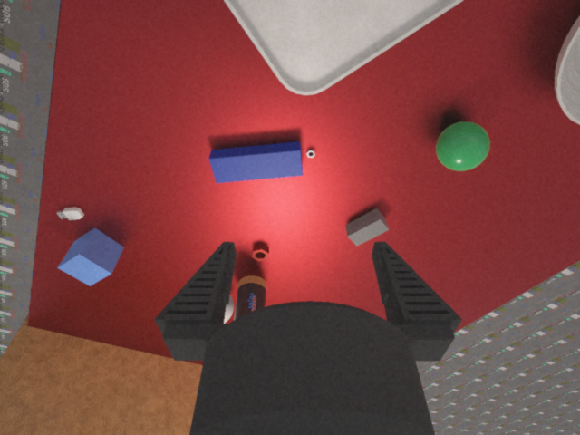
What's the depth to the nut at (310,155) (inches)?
about 17.2 in
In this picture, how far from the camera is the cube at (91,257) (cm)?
about 49.8 cm
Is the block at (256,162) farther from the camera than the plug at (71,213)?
no
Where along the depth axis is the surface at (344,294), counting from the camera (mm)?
about 646 mm
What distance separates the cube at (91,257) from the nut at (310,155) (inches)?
about 13.8 in
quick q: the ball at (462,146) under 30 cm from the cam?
no
